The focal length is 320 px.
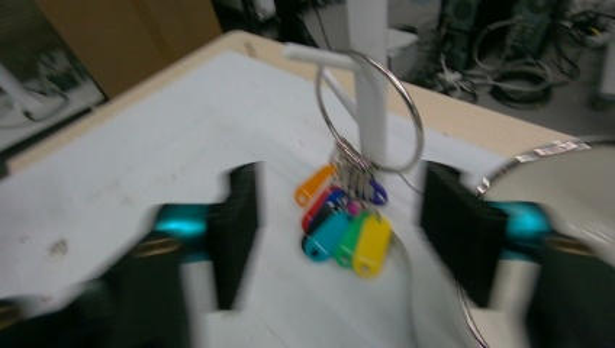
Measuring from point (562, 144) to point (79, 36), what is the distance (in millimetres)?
1843

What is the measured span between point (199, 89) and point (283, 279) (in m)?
0.326

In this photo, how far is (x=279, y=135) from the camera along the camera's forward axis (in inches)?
13.99

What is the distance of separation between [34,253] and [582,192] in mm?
441

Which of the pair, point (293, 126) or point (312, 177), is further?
point (293, 126)

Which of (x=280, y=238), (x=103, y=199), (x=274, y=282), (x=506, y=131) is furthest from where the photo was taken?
(x=103, y=199)

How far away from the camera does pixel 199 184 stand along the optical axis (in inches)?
12.88

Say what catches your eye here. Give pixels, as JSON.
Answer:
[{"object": "large steel key ring", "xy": [377, 109]}]

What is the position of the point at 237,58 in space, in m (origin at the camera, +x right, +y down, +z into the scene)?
(-0.111, -0.182, 0.499)

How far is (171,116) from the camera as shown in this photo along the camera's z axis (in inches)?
16.60

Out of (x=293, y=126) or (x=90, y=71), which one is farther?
(x=90, y=71)

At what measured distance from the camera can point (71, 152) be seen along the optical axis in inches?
16.06

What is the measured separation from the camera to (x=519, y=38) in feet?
4.675

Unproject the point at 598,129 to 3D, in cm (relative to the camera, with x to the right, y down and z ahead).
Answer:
(110.6, -16.6, 118.9)

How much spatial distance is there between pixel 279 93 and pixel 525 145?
0.910ft

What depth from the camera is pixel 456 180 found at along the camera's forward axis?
86 millimetres

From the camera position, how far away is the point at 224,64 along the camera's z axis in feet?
1.624

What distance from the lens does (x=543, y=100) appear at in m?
1.339
